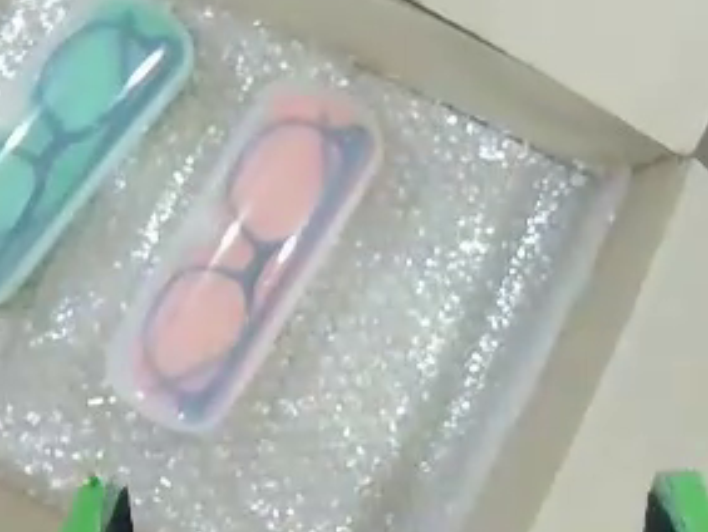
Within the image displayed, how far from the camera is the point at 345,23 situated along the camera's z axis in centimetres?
38.2

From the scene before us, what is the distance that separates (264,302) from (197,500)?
0.326ft

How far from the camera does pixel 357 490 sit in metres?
0.42

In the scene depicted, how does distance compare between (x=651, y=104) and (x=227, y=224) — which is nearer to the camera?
(x=651, y=104)

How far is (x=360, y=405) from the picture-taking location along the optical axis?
0.42 meters

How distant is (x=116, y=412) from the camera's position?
414 millimetres

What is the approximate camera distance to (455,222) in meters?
0.42

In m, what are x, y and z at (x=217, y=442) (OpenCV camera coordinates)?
(-0.064, 0.082, 0.415)

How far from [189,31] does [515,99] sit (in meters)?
0.16

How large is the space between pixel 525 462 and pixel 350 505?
8.8 cm

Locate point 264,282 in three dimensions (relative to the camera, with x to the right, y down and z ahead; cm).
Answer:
(-4.1, 0.8, 41.6)

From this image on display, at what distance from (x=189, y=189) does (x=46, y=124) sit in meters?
0.07

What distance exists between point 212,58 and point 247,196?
2.66 inches

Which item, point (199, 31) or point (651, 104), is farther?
point (199, 31)

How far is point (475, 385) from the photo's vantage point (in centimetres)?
41.7

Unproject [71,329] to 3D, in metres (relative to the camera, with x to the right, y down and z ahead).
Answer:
(-0.133, 0.030, 0.414)

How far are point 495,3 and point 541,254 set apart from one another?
132 mm

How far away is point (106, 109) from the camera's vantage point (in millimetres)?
404

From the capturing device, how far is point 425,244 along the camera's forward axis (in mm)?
417

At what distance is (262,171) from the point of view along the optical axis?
416mm
